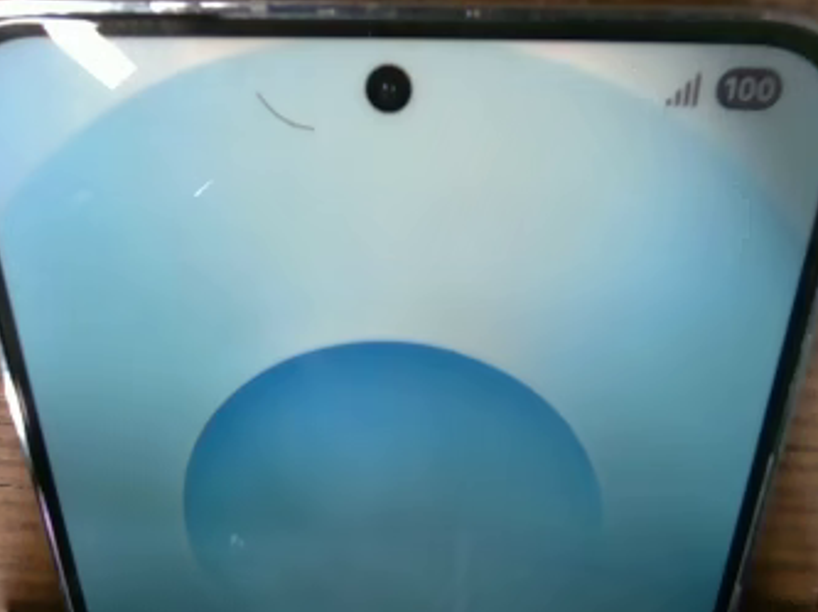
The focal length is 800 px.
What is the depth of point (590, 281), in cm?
6.9
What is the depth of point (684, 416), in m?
0.075
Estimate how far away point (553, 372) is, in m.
0.073
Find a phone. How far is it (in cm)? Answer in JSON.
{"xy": [404, 247], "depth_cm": 6.7}
